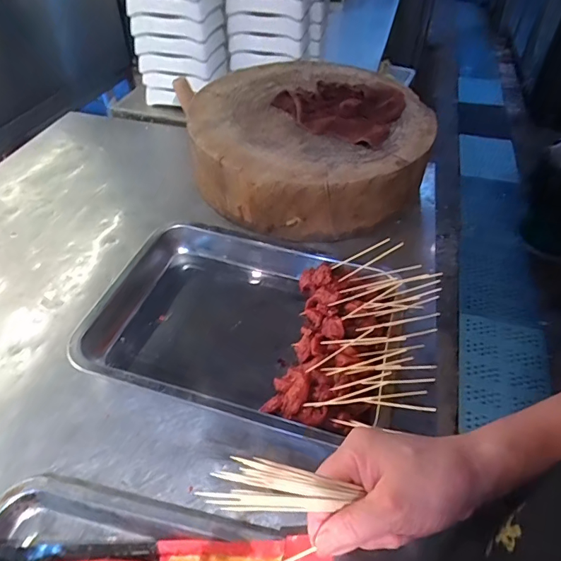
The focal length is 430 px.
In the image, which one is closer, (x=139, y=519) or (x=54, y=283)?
(x=139, y=519)

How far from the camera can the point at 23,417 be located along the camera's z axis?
45.6 centimetres

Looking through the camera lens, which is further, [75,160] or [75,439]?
[75,160]

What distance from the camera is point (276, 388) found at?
0.49 metres

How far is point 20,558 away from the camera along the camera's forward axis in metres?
0.36

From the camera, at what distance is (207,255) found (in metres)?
0.62

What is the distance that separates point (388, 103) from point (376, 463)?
56.3 cm

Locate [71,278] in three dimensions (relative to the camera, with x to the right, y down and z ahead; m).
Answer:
(-0.286, -0.002, 0.594)

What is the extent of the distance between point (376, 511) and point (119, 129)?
865mm

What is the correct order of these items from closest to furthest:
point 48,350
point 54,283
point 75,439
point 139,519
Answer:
1. point 139,519
2. point 75,439
3. point 48,350
4. point 54,283

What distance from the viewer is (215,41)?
0.87 meters

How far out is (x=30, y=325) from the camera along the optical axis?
0.54 meters

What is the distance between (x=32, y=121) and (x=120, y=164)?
818mm

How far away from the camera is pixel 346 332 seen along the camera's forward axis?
1.656ft

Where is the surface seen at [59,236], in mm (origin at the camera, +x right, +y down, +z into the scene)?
(-334, -67, 656)

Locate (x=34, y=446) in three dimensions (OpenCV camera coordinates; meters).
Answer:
(-0.248, 0.167, 0.437)

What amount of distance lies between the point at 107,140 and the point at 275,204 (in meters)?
0.48

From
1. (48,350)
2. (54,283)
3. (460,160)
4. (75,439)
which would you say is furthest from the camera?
(460,160)

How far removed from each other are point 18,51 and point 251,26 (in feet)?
3.65

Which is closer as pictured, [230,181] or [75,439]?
[75,439]

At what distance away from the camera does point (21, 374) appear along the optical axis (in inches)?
19.17

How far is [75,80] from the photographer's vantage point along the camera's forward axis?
1567 mm

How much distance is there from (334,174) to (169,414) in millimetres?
366
